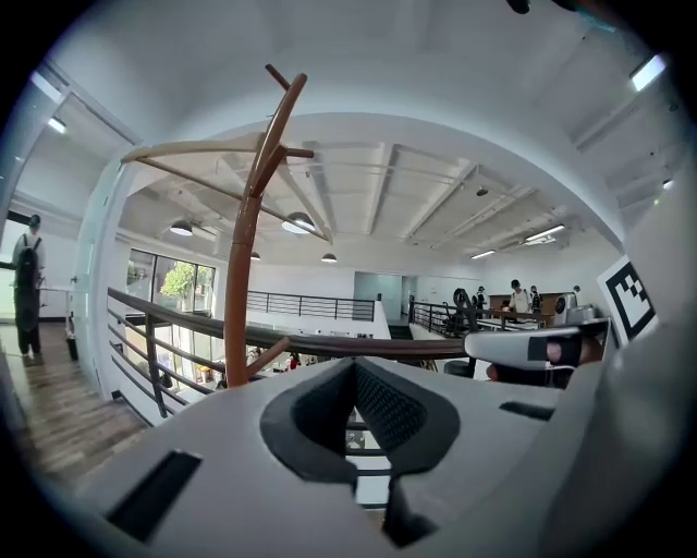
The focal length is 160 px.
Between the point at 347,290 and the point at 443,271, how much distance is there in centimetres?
388.3

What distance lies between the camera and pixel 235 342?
19.3cm

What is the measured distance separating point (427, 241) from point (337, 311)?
4.289 m

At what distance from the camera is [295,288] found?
241.29 inches

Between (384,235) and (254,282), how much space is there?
18.063ft

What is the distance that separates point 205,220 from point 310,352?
5.317 metres

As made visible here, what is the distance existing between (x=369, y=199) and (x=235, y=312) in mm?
4428

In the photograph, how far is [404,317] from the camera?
20.508ft

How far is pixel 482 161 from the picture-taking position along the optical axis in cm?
91.6

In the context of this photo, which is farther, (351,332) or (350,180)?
(351,332)

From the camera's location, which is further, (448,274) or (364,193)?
(448,274)

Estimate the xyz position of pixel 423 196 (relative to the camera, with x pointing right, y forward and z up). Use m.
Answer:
(1.762, 3.598, 1.976)

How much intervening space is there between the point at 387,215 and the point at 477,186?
2675 mm

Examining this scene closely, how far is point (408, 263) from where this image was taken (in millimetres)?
6112

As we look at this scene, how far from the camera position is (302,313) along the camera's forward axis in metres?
6.062

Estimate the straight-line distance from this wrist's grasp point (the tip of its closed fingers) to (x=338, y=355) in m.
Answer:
0.630

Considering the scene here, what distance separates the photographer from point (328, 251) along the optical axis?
239.04 inches

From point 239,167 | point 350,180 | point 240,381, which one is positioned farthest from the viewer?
point 350,180

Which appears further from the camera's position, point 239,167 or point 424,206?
point 424,206

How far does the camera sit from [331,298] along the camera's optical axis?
20.057 ft

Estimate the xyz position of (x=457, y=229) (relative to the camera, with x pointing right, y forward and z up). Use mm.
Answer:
(3355, 4526, 1509)

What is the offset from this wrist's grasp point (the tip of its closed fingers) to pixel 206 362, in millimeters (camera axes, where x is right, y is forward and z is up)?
(-833, 585, -432)

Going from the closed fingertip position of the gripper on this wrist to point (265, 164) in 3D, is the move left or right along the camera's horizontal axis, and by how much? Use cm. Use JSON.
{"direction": "left", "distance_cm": 13.6}

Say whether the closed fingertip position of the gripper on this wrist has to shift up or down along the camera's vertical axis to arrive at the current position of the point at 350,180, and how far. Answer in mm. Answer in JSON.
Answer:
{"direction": "up", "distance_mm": 2169}

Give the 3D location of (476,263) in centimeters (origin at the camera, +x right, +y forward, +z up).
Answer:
(542.3, 609.5, 61.6)

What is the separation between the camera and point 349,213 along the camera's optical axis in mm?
4758

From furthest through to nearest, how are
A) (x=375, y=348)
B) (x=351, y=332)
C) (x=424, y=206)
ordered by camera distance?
(x=351, y=332) → (x=424, y=206) → (x=375, y=348)
